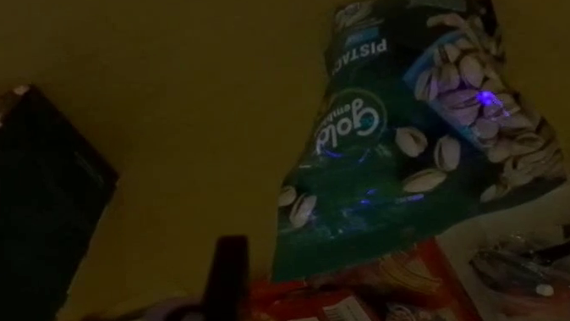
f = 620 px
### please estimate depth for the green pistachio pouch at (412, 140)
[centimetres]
roughly 32.0 centimetres

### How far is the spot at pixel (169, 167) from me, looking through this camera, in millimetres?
roughly 526 millimetres

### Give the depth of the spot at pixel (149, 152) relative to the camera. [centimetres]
roughly 51.8 centimetres

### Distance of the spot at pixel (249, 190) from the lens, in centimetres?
roughly 53.4 centimetres

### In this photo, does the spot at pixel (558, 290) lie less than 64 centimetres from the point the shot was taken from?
yes

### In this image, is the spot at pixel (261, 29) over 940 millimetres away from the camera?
no

